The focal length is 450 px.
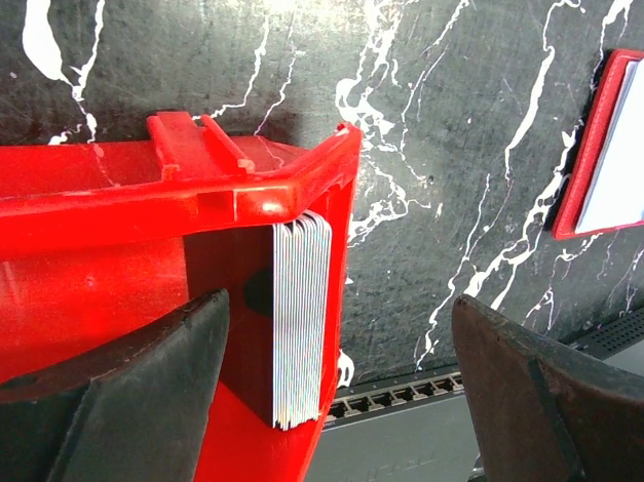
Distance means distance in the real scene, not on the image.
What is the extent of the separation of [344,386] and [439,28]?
0.605ft

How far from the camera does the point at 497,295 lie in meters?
0.266

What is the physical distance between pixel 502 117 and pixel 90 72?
17.0 cm

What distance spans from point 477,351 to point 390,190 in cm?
9.9

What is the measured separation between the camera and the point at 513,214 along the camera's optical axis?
0.784 feet

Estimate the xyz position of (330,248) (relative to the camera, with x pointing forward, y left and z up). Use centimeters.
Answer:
(13.5, -0.3, -0.2)

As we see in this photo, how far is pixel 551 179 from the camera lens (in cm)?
23.9

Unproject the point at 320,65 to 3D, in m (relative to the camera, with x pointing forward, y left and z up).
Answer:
(0.163, 0.000, 0.064)

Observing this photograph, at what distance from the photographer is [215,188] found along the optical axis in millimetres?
89

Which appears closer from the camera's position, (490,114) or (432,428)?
(490,114)

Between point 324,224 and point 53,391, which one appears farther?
point 324,224

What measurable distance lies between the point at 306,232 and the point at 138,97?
0.235ft

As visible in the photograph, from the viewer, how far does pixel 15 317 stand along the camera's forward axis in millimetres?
155

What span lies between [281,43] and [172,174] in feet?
0.264

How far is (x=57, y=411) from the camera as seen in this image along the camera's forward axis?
0.207ft

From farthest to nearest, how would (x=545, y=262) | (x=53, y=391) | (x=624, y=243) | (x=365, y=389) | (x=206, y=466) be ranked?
(x=624, y=243) > (x=545, y=262) > (x=365, y=389) > (x=206, y=466) > (x=53, y=391)

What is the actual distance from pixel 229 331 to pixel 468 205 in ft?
0.439

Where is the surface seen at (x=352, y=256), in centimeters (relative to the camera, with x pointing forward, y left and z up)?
(20.9, -1.5, -0.8)

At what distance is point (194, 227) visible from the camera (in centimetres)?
9.0

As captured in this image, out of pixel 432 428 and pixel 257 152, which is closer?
pixel 257 152

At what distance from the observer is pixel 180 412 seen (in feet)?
0.354

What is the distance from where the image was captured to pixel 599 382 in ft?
0.234

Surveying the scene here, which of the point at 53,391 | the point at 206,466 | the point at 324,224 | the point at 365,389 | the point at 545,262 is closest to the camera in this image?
the point at 53,391
